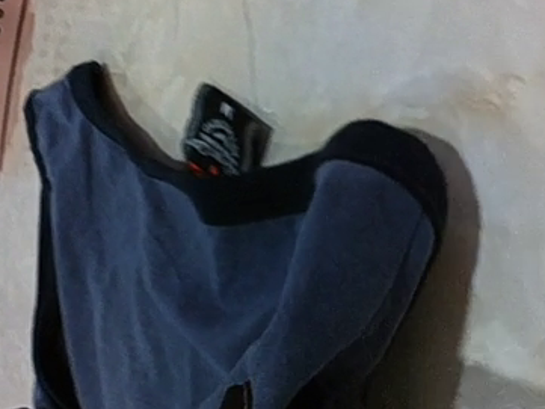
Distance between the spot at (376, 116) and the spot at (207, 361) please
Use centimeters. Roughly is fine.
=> 11 centimeters
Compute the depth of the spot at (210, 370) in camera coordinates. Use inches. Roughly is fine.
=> 7 inches
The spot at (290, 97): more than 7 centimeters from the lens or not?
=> yes
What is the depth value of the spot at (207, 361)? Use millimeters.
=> 186 millimeters
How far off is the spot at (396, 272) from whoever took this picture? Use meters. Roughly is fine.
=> 0.11 meters
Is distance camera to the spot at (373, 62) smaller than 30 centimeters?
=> yes
